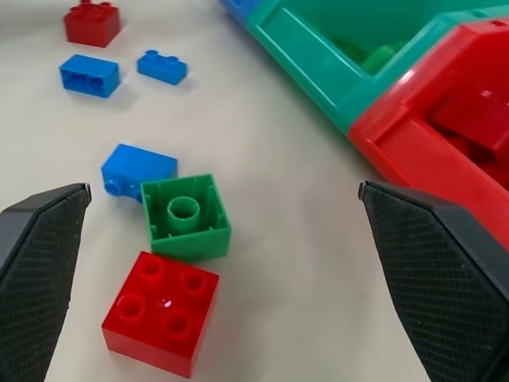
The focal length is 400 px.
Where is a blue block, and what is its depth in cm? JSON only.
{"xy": [88, 75], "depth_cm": 24.2}
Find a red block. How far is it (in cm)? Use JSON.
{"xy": [155, 321], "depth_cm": 13.1}
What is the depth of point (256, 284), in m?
0.161
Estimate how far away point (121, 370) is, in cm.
13.5
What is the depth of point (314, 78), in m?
0.227
